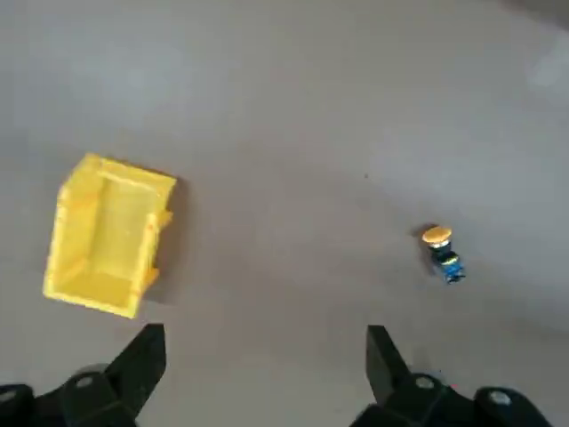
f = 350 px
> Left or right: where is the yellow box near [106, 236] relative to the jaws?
left
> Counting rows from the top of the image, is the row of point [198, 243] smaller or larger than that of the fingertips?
smaller
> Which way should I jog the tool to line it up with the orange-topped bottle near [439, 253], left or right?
right
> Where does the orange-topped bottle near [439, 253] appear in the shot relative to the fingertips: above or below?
above
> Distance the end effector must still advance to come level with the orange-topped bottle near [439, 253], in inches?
about 12.9 in
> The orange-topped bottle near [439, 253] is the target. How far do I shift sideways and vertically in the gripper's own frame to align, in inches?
right: 8.6 in and down: 1.6 in
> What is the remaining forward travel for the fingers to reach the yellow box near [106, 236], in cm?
about 31.9 cm
